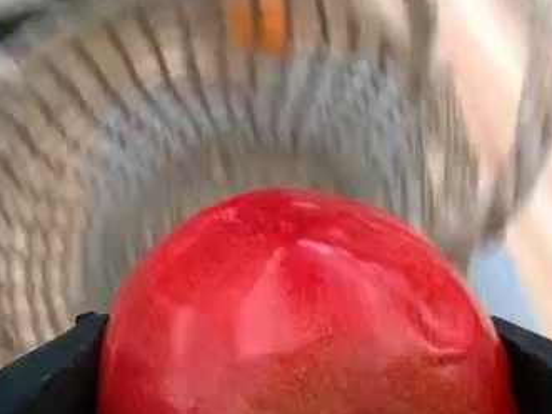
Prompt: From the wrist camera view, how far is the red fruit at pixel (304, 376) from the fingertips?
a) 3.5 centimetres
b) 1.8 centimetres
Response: a)

